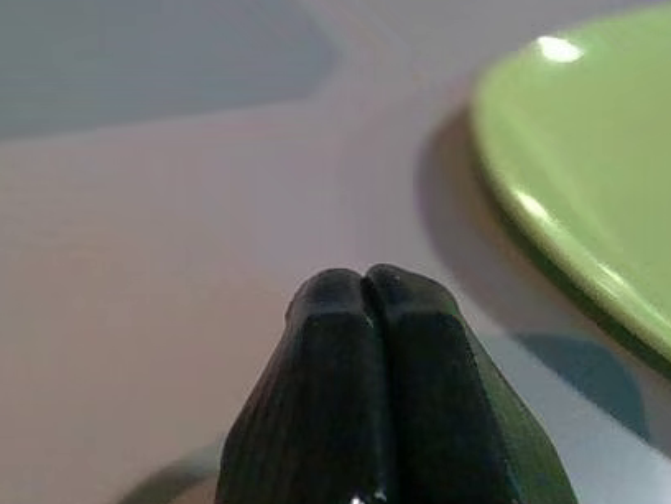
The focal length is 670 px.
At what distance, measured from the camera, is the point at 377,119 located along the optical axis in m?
0.19

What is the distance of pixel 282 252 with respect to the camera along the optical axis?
0.497ft

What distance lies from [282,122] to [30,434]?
109 millimetres

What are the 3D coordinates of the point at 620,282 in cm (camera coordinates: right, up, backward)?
(6.0, -0.6, -14.3)

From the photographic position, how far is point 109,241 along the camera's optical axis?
0.15 meters

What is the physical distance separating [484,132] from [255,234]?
69 millimetres

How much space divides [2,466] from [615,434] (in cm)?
10.7

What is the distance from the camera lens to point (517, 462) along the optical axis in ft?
0.21

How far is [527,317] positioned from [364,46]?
0.12 meters

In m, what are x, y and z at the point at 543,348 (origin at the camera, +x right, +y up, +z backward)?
(0.041, -0.019, -0.134)

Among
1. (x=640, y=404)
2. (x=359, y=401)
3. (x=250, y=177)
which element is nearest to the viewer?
(x=359, y=401)

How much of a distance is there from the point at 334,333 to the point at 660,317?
0.09 m

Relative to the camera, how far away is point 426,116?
0.636ft

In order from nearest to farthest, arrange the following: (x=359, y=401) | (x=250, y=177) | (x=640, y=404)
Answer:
1. (x=359, y=401)
2. (x=640, y=404)
3. (x=250, y=177)

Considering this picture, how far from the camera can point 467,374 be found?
70mm

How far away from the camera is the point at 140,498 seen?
0.11m

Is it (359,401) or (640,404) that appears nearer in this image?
(359,401)

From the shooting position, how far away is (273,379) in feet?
0.24

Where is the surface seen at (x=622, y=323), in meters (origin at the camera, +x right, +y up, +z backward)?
(0.059, -0.015, -0.139)

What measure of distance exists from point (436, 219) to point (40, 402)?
0.10 meters

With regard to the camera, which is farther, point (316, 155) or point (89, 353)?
point (316, 155)

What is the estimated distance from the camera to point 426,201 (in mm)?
165

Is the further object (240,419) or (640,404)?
(640,404)
